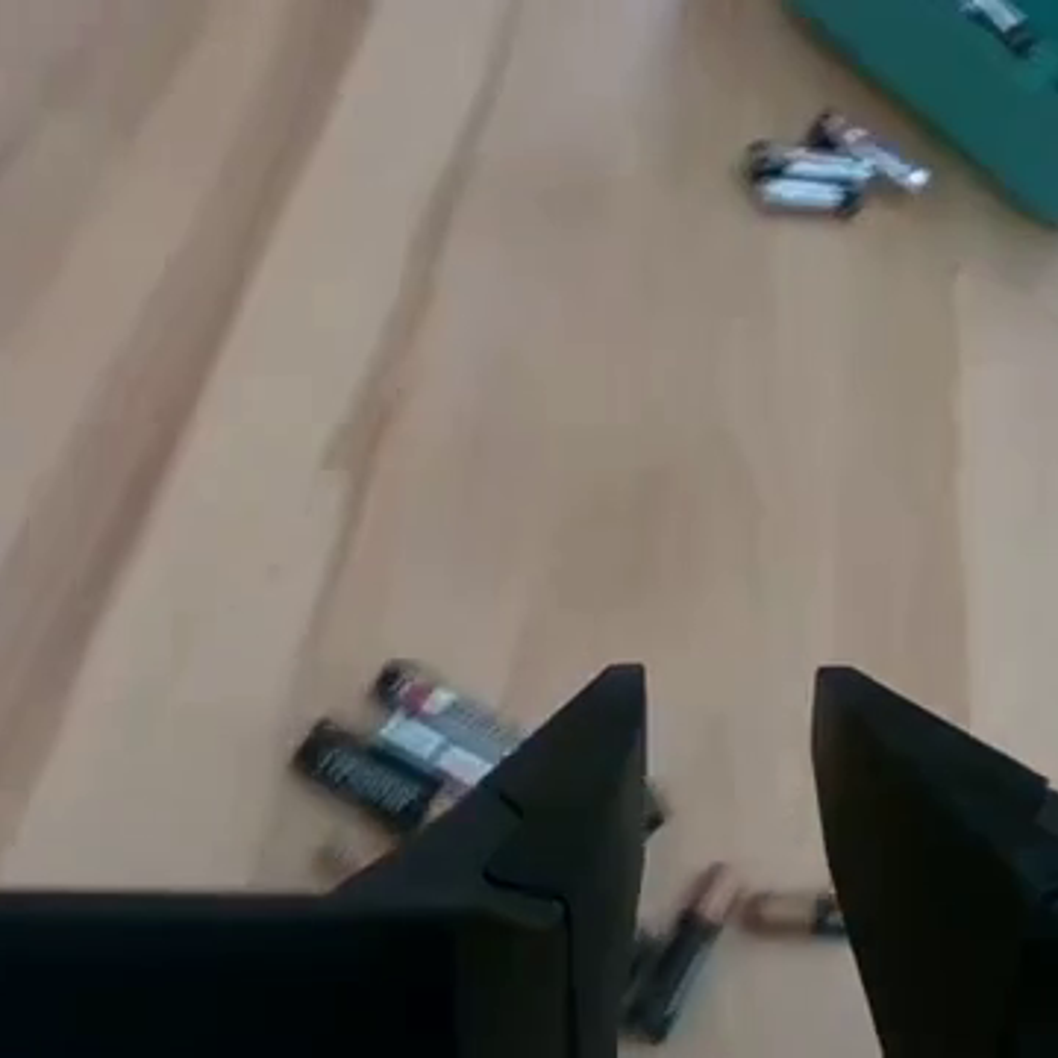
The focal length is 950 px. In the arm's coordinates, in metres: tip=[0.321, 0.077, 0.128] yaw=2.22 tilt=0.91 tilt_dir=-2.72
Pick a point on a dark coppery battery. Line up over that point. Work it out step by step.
Dark coppery battery: at (656, 1003)
Going straight down, the gripper lands at: (527, 890)
Gap right in the picture ~ 0.032 m
Gap up in the picture ~ -0.024 m
Picture right, in the arm's axes = (cos(yaw), sin(yaw)) = (cos(2.22), sin(2.22)) = (-0.605, 0.797)
Picture up, in the arm's axes = (-sin(yaw), cos(yaw)) = (-0.797, -0.605)
Move = gap right * picture right + gap up * picture up = 0.032 * (-0.605, 0.797) + (-0.024) * (-0.797, -0.605) = (0.000, 0.040) m
New position = tip + move = (0.321, 0.077) + (0.000, 0.040) = (0.321, 0.117) m
Length of the move = sqrt(0.000**2 + 0.040**2) = 0.040 m
Lined up already (within 0.02 m)? 0.040 >= 0.02, so no
